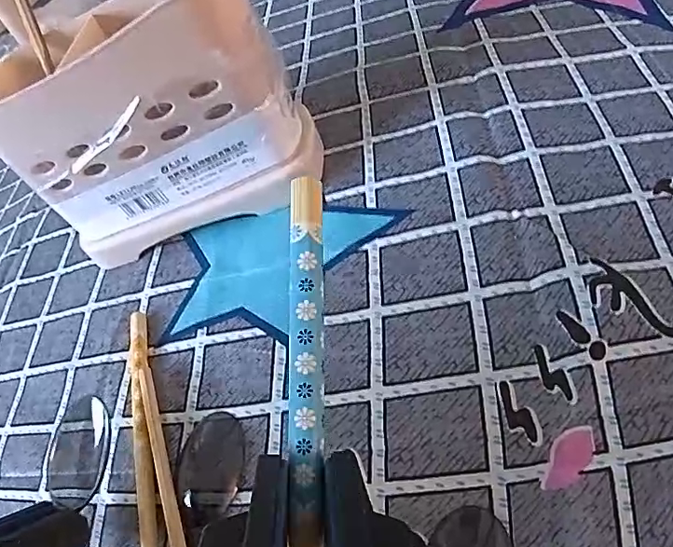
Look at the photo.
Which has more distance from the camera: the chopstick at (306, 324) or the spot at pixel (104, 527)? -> spot at pixel (104, 527)
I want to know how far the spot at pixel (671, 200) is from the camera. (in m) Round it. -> 0.23
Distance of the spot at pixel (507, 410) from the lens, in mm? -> 197
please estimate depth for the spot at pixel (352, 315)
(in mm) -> 248
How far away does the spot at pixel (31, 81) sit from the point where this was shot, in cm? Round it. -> 29
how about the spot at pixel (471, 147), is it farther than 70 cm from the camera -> no
